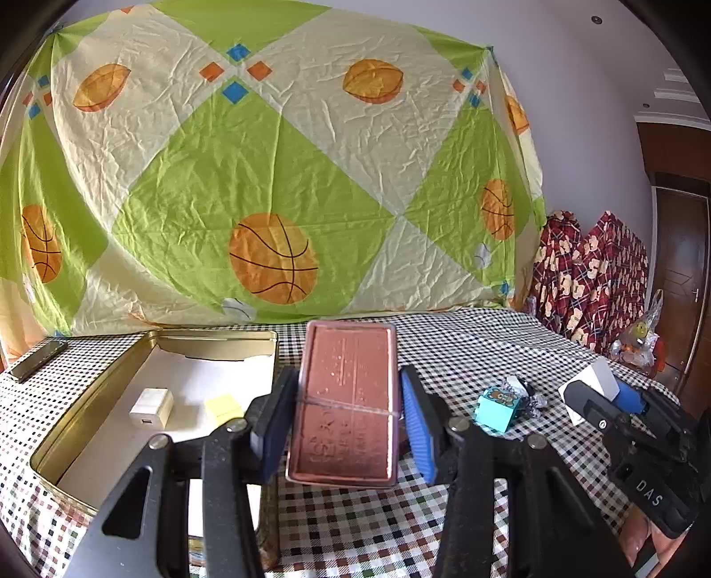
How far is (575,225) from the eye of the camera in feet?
2.277

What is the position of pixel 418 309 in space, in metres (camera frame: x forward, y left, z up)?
(0.582, -0.155, -0.011)

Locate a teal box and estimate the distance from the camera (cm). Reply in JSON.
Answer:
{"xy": [495, 407], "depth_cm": 23.3}

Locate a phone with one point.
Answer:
(37, 360)

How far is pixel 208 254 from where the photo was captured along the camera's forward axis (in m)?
0.404

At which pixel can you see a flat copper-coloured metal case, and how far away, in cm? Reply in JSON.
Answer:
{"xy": [347, 414], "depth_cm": 10.0}

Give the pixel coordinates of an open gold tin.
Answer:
[95, 396]

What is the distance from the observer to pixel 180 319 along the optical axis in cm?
44.3

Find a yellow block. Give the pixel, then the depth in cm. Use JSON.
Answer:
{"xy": [225, 407], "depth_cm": 21.8}

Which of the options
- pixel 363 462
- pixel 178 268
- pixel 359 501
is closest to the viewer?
pixel 363 462

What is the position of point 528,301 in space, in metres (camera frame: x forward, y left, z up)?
(0.727, -0.575, 0.008)

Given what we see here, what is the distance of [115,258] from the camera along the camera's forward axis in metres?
0.356

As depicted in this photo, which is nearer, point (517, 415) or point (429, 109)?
point (517, 415)

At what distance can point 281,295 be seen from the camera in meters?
0.468

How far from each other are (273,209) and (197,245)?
0.141m

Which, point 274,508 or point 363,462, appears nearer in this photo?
point 363,462

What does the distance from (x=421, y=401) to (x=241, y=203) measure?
420mm

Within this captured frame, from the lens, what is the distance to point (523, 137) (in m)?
0.551

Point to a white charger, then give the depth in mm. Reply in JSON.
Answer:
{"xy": [150, 407], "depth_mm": 197}

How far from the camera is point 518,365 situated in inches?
14.34

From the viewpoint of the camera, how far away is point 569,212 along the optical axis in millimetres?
698

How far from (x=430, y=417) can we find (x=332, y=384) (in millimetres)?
43

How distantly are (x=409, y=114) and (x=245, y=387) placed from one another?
57.5 cm
